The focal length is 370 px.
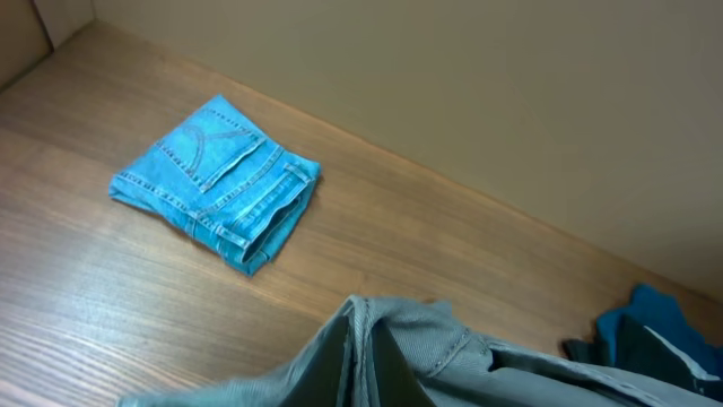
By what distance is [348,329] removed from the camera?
8.4 cm

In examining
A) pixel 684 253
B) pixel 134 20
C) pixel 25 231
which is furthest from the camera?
pixel 684 253

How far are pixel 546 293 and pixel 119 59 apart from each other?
3.028ft

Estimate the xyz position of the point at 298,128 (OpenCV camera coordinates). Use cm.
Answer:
(-12.5, -14.9, 71.7)

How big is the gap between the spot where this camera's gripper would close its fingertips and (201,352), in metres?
0.473

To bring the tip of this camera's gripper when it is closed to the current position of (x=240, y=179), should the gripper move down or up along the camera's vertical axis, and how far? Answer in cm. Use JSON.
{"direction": "up", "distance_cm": 7.3}

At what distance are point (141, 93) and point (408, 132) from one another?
48.4 centimetres

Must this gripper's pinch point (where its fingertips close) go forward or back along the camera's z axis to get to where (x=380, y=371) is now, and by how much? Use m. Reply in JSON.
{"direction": "back", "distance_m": 0.030}

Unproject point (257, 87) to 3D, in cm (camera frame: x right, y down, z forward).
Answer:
(-20.6, -22.7, 71.2)

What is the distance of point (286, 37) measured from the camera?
60.1 centimetres

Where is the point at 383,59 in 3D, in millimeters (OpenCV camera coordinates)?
(34, -233, 588)

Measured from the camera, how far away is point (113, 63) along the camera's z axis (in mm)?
644

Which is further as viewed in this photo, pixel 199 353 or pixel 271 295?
pixel 271 295

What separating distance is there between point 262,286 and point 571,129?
22.00 inches

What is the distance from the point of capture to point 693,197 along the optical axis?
0.655 metres

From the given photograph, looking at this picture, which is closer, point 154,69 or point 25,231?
point 25,231

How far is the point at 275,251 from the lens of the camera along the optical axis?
57.2cm

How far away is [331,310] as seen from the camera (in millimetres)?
572

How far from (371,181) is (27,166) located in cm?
53.3

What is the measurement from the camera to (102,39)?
25.95 inches

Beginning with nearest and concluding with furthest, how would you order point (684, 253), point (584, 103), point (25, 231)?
point (25, 231) → point (584, 103) → point (684, 253)

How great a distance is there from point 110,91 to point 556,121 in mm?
751

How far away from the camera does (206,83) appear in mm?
692

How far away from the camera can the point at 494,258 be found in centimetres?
73.0

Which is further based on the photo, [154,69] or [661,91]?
[154,69]

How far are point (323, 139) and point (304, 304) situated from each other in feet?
1.067

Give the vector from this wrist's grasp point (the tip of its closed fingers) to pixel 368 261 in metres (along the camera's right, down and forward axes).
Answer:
(0.012, 0.065, 0.537)
